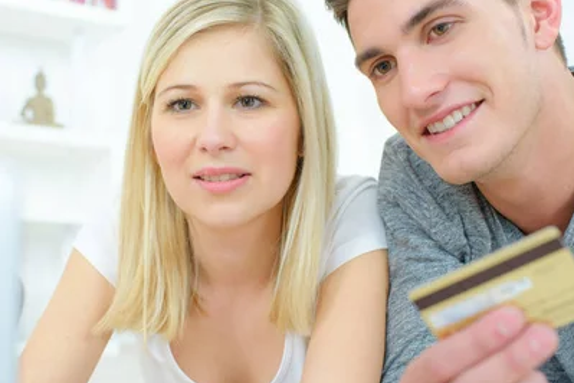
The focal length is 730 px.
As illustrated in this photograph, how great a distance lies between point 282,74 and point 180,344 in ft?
1.73

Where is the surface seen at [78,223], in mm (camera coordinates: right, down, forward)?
(-925, 144, 3214)

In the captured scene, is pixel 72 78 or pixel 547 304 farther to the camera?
pixel 72 78

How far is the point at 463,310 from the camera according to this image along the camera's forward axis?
590 mm

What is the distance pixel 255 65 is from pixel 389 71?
0.72ft

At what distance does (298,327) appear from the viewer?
1214 mm

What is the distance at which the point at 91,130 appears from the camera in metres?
3.52

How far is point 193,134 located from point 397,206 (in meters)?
0.37

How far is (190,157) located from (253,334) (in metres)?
0.35

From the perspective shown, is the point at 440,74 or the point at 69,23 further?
the point at 69,23

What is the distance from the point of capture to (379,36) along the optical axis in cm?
113

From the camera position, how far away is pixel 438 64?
1.09 metres

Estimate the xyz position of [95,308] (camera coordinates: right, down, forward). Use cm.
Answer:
(-34, 21, 130)

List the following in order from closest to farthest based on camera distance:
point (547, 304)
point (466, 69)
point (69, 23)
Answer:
point (547, 304), point (466, 69), point (69, 23)

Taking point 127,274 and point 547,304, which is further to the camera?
point 127,274

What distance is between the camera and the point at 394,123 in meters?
1.17

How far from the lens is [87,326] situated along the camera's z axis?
1260 mm

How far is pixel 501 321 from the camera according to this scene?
57cm

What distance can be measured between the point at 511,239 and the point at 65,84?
9.08 ft

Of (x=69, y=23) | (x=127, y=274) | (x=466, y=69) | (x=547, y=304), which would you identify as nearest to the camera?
(x=547, y=304)

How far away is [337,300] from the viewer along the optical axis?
3.77 ft

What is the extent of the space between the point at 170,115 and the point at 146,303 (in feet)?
1.08

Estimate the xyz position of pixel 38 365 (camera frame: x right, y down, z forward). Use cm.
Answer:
(-41, 28, 118)
